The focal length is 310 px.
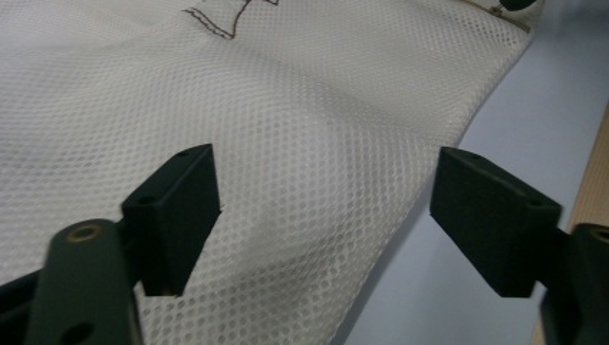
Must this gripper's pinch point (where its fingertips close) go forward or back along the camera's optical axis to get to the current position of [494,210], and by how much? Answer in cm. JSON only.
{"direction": "back", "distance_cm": 3.1}

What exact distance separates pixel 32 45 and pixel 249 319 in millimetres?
252

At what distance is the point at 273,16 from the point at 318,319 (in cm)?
21.1

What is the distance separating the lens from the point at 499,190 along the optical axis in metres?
0.08

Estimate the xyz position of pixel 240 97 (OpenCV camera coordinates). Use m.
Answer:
(-0.036, -0.043, 0.177)

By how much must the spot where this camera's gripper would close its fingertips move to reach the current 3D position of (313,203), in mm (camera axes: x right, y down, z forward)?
(-6, 12, 35)

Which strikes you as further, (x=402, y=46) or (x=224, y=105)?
(x=402, y=46)

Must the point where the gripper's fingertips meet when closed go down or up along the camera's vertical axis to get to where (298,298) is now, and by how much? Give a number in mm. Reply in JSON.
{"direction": "down", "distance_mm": 53}

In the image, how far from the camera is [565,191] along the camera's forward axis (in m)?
0.17

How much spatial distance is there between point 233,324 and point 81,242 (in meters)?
0.08

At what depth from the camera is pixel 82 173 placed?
16.1 centimetres

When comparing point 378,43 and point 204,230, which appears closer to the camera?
point 204,230

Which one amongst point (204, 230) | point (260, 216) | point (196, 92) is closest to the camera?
point (204, 230)

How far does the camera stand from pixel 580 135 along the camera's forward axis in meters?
0.19

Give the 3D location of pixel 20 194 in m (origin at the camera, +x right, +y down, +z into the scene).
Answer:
(-0.136, 0.010, 0.148)

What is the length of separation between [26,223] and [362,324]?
0.514 ft

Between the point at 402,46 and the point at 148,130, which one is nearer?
the point at 148,130

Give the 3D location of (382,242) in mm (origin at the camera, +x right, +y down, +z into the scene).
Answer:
(37, 33, 148)

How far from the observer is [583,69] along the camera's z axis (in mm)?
215

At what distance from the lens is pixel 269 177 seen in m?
0.15

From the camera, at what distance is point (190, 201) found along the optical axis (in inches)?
3.44

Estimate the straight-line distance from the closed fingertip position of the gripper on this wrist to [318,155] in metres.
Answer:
0.05

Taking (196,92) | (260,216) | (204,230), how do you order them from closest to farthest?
(204,230) < (260,216) < (196,92)

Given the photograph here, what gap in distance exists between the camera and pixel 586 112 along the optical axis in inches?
7.72

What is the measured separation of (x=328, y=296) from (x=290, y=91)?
0.362 ft

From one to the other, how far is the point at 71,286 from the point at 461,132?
7.63 inches

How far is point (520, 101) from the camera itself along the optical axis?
0.20 metres
